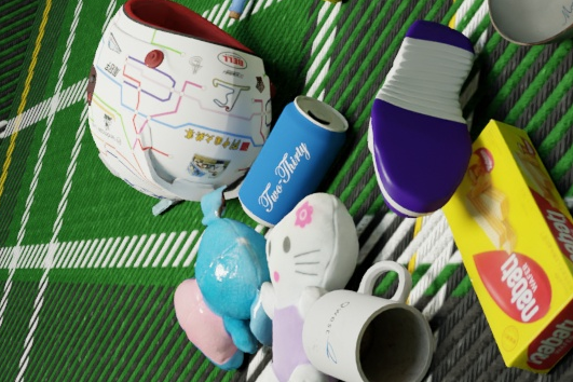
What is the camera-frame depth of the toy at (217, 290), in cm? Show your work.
Edges: (219, 187), (227, 371)
Actual size parallel to the image plane ≈ 21.8 cm
Size in pixels = sqrt((227 - 219)^2 + (371 - 187)^2) = 184 px
Focal length ≈ 990 px
Depth = focal length * actual size / size in pixels = 990 * 21.8 / 184 = 117.3 cm
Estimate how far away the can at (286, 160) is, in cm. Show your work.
Edges: (327, 104), (258, 224)
Actual size parallel to the image plane ≈ 16.1 cm
Size in pixels = sqrt((327 - 258)^2 + (224 - 104)^2) = 138 px
Depth = focal length * actual size / size in pixels = 990 * 16.1 / 138 = 115.5 cm
